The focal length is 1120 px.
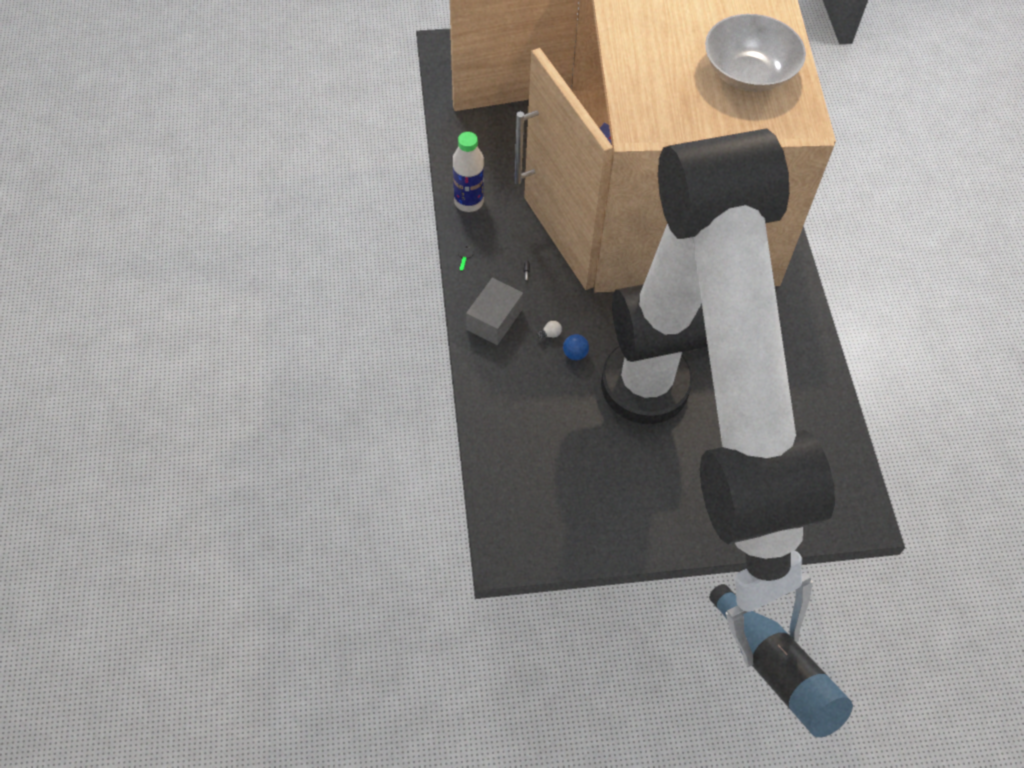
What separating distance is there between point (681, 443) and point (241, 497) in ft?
3.52

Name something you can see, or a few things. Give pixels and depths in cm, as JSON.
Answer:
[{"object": "bowl", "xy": [754, 52], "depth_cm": 161.3}, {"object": "bottle", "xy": [468, 174], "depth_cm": 179.8}]

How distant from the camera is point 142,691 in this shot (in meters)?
2.13

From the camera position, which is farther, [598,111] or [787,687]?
[598,111]

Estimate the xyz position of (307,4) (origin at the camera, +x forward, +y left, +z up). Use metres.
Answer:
(3.110, 0.570, 1.058)

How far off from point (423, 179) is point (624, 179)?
130.5 cm

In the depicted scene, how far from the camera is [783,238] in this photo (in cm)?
170.5

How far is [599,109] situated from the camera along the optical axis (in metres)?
1.99

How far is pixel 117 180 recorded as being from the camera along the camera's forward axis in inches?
109.12

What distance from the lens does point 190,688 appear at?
7.003 feet

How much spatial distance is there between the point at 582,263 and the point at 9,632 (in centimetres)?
135.3

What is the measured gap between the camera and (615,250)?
170.7cm

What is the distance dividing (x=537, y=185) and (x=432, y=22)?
146.5 cm

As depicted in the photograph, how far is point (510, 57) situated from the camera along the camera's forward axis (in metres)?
1.91

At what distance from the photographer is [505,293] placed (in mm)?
1738

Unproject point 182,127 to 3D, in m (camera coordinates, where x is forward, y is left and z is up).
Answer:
(2.866, 0.846, 0.659)

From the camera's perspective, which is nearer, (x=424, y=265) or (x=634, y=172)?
(x=634, y=172)

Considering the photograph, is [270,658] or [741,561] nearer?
[741,561]
